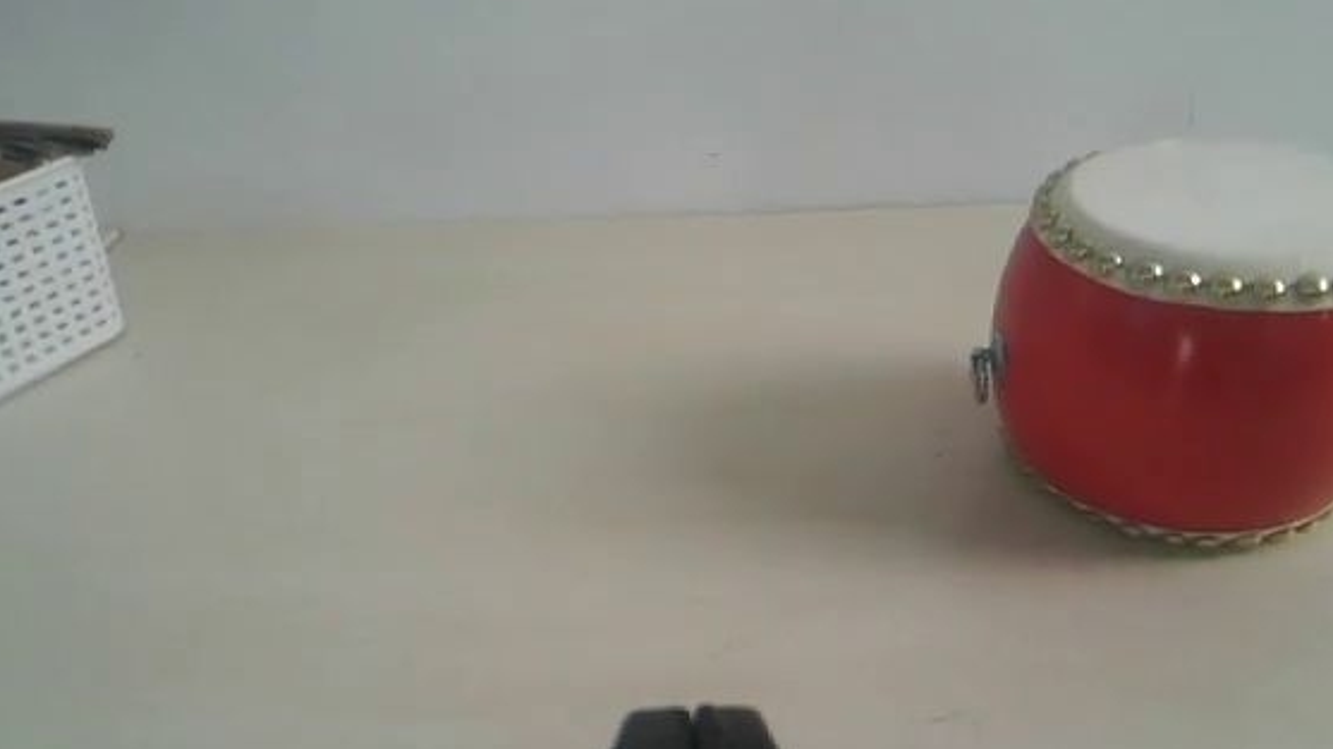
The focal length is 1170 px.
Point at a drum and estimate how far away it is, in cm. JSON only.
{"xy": [1202, 360], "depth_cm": 35.9}
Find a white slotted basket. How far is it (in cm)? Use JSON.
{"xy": [17, 288], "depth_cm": 52.5}
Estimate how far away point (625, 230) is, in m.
0.658
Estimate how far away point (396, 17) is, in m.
0.620
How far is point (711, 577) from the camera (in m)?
0.409
